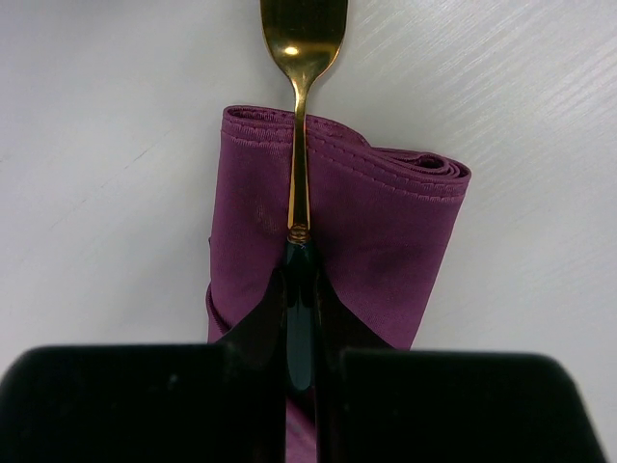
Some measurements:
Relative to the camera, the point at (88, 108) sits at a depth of 12.9 cm.
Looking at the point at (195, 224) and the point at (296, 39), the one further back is the point at (195, 224).
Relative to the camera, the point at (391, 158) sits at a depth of 11.4 cm.
